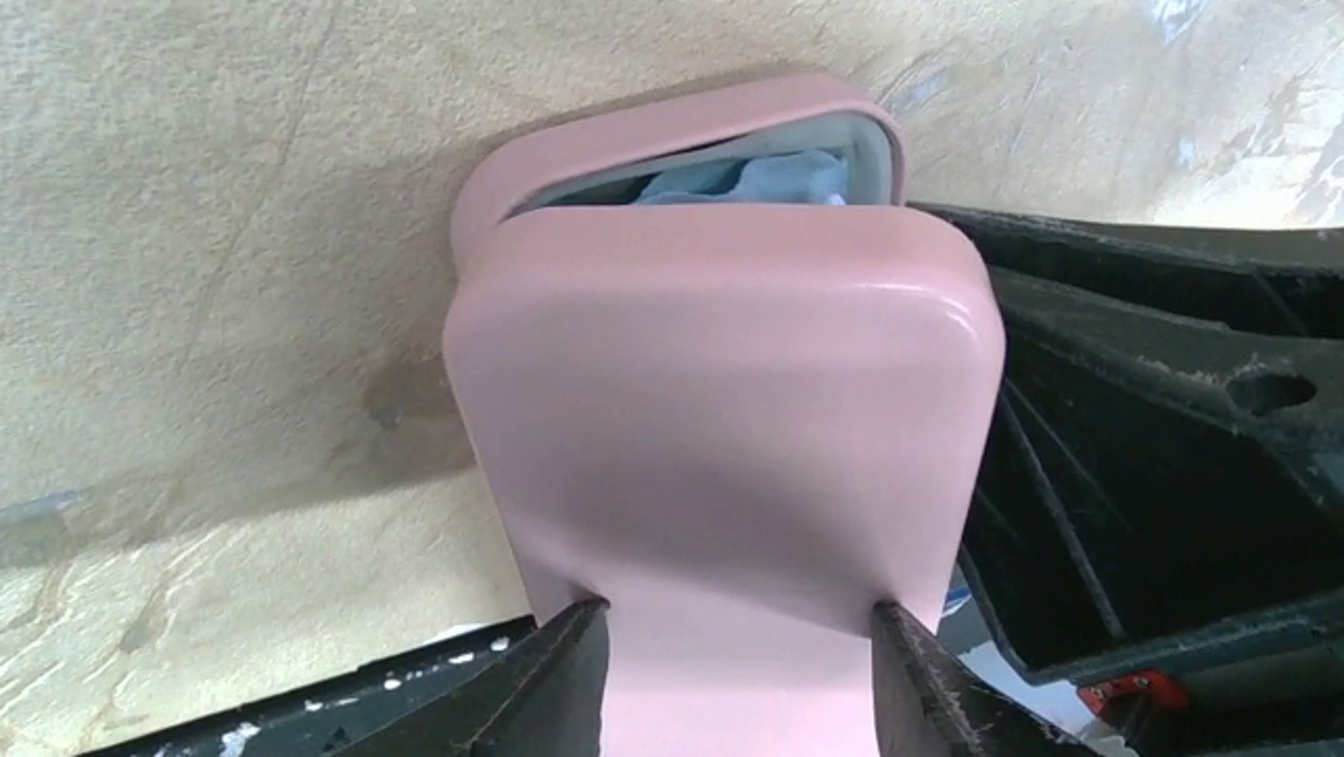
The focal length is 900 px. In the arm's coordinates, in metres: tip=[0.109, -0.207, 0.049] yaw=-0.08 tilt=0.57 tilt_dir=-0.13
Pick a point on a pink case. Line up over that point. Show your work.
Pink case: at (724, 360)
Going straight down, the gripper lands at: (737, 611)
Error right in the picture ≈ 0.000 m
Error up in the picture ≈ 0.055 m
Picture right, in the arm's axes = (cos(yaw), sin(yaw)) = (cos(-0.08), sin(-0.08)) = (0.997, -0.080)
Picture up, in the arm's axes = (-sin(yaw), cos(yaw)) = (0.080, 0.997)
Move = error right × picture right + error up × picture up = 0.000 × (0.997, -0.080) + 0.055 × (0.080, 0.997) = (0.004, 0.055) m
Target = tip + move = (0.109, -0.207) + (0.004, 0.055) = (0.113, -0.152) m
Length of the move = √(0.004² + 0.055²) = 0.055 m
Lined up before the move (within 0.02 m)? 0.055 ≥ 0.02, so no
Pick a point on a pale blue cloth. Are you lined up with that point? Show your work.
Pale blue cloth: at (799, 178)
Going straight down, the gripper lands at: (737, 611)
Error right in the picture ≈ 0.032 m
Error up in the picture ≈ 0.052 m
Picture right, in the arm's axes = (cos(yaw), sin(yaw)) = (cos(-0.08), sin(-0.08)) = (0.997, -0.080)
Picture up, in the arm's axes = (-sin(yaw), cos(yaw)) = (0.080, 0.997)
Move = error right × picture right + error up × picture up = 0.032 × (0.997, -0.080) + 0.052 × (0.080, 0.997) = (0.036, 0.049) m
Target = tip + move = (0.109, -0.207) + (0.036, 0.049) = (0.145, -0.158) m
Length of the move = √(0.036² + 0.049²) = 0.061 m
Lined up (within 0.02 m)? 0.061 ≥ 0.02, so no
